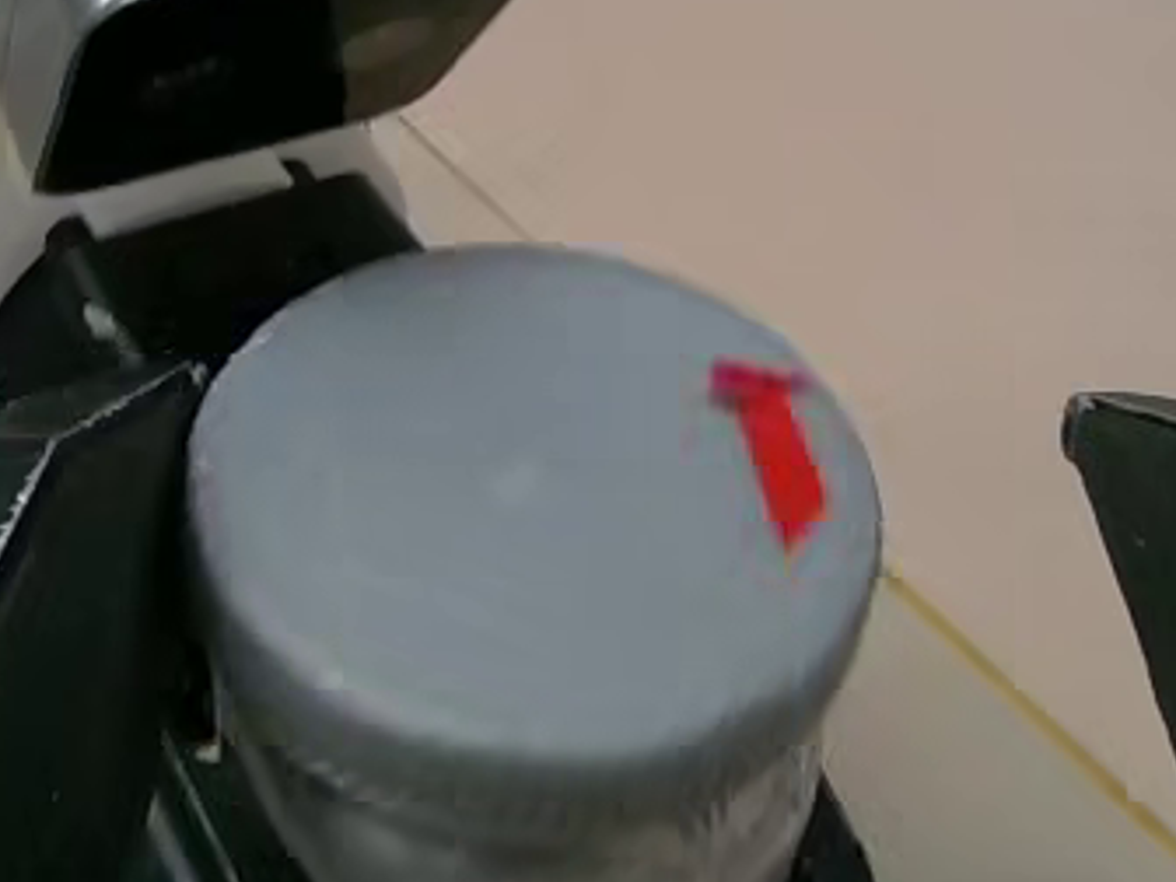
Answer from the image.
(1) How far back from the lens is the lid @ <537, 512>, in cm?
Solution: It's about 9.0 cm away.
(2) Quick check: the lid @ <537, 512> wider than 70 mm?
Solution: No.
